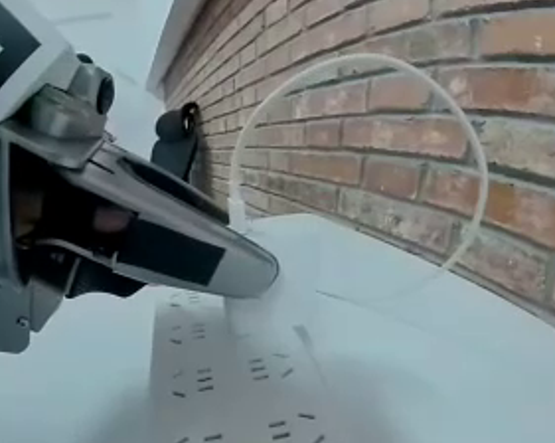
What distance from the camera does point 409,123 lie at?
414 millimetres

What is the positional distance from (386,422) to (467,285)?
0.825 ft

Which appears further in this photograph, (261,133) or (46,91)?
(261,133)

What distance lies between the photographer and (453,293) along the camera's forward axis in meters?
0.31

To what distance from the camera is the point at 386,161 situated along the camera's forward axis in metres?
0.46

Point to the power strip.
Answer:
[237,376]

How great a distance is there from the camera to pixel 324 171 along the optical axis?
0.61 metres

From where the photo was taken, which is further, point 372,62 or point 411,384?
point 372,62

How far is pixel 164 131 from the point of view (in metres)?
1.46

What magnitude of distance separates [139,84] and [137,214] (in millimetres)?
2846

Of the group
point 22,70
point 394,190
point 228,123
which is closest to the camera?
point 22,70

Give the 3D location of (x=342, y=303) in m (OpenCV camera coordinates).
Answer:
(0.065, 0.078, 0.284)

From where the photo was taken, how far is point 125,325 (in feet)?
0.76

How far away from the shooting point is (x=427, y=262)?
1.296 ft

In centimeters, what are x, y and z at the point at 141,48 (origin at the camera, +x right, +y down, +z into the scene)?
(-110.3, -155.2, 240.4)

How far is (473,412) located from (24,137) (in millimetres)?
261

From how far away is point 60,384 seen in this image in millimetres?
155

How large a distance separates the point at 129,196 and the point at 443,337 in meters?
0.26
